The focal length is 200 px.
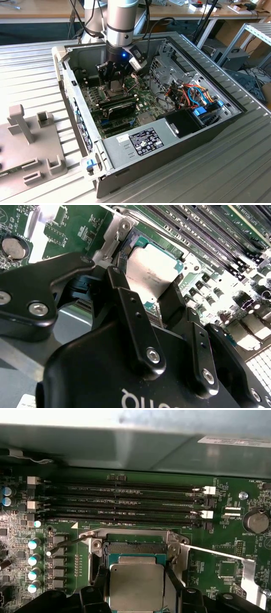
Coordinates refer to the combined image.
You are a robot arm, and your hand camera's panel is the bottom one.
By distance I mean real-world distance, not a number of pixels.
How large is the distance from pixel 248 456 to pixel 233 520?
4.07 inches

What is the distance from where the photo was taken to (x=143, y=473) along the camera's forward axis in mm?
177

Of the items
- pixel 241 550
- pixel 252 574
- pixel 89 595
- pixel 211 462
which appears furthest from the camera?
pixel 241 550

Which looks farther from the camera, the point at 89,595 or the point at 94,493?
the point at 94,493

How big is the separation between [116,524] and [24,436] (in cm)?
10.7

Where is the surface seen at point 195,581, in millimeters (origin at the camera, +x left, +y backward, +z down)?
(-59, -193, 69)

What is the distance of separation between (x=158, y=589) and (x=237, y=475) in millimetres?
123

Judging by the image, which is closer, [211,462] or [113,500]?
[211,462]

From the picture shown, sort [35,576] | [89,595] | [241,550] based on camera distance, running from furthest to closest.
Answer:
1. [241,550]
2. [35,576]
3. [89,595]

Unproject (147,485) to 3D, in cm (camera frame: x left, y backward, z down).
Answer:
(-1.0, -17.7, -2.4)

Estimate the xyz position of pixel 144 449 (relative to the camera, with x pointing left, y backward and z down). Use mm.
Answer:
(-4, -92, -30)

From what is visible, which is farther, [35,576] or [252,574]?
[35,576]

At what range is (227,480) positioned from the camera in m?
0.184

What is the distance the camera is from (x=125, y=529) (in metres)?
0.181

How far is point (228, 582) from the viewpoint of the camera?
19.6 centimetres

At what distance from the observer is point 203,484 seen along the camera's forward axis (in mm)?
182

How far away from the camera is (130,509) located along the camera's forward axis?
0.179 metres

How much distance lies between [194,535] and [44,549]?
0.468 feet

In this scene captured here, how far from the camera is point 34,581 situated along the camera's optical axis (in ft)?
0.585

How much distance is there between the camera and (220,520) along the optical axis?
18.8 cm

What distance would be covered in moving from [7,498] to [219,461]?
0.169 meters

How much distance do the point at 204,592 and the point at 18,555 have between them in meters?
0.184

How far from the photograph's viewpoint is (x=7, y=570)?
0.584 feet
